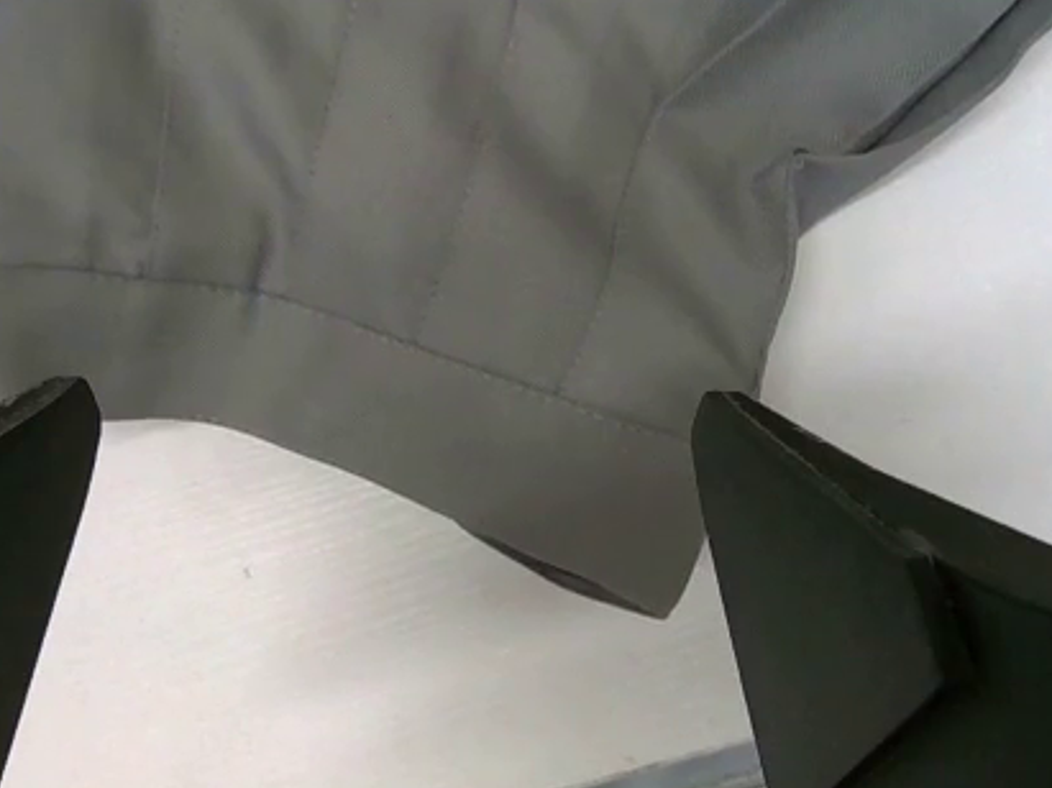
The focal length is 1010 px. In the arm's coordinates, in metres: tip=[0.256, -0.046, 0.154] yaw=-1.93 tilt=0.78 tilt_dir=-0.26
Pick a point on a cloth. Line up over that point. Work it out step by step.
Cloth: pixel (334, 65)
Spot straight below the gripper: (451, 323)
Offset right in the picture ≈ -0.031 m
Offset up in the picture ≈ 0.065 m
Picture right, in the arm's axes = (cos(yaw), sin(yaw)) = (cos(-1.93), sin(-1.93)) = (-0.352, -0.936)
Picture up, in the arm's axes = (-sin(yaw), cos(yaw)) = (0.936, -0.352)
Move = offset right × picture right + offset up × picture up = -0.031 × (-0.352, -0.936) + 0.065 × (0.936, -0.352) = (0.072, 0.006) m
Target = tip + move = (0.256, -0.046) + (0.072, 0.006) = (0.328, -0.040) m
Length of the move = √(0.072² + 0.006²) = 0.072 m
Already lined up (within 0.02 m)? 0.072 ≥ 0.02, so no
